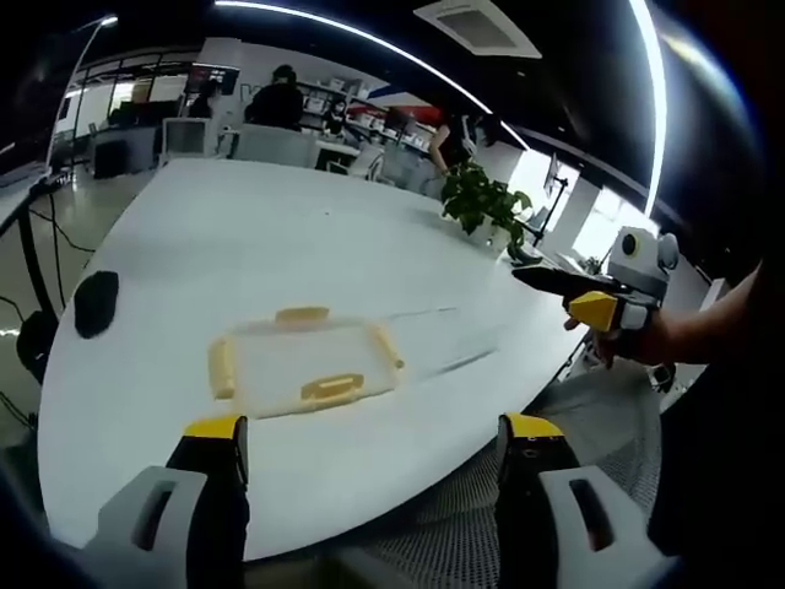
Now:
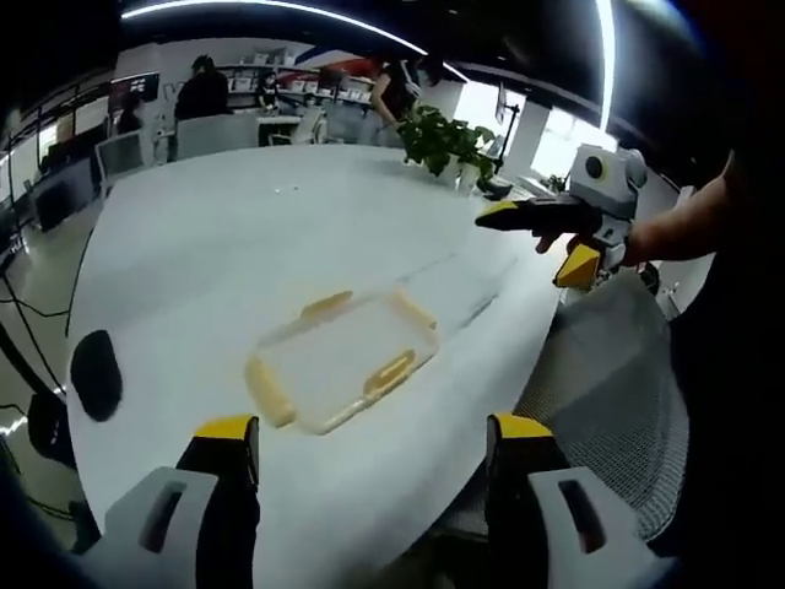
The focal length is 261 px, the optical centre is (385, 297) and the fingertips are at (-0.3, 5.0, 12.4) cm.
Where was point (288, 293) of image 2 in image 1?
[279, 297]
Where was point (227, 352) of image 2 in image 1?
[204, 328]
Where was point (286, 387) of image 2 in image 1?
[237, 369]
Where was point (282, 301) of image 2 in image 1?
[271, 301]
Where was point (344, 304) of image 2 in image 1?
[320, 322]
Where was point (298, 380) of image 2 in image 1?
[251, 369]
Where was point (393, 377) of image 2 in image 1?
[334, 393]
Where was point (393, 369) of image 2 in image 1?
[335, 385]
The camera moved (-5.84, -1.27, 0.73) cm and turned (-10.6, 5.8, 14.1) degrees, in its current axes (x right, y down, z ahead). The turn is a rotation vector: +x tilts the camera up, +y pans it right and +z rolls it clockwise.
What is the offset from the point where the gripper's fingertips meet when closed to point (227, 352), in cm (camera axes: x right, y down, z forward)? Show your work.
Same point in image 1: (204, 328)
Lens distortion: too large to triangulate
Depth ≈ 21.3 cm
Right of the camera ≈ -15.1 cm
Down from the camera ≈ 5.3 cm
Offset = (right, down, depth) − fingertips = (-15.1, 5.3, 21.3) − (-0.3, 5.0, 12.4) = (-14.8, 0.3, 8.9) cm
Between the fingers? no
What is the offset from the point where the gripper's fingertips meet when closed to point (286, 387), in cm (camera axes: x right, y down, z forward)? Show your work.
Same point in image 1: (237, 369)
Lens distortion: too large to triangulate
Depth ≈ 20.7 cm
Right of the camera ≈ -8.6 cm
Down from the camera ≈ 7.8 cm
Offset = (right, down, depth) − fingertips = (-8.6, 7.8, 20.7) − (-0.3, 5.0, 12.4) = (-8.3, 2.8, 8.3) cm
Between the fingers? no
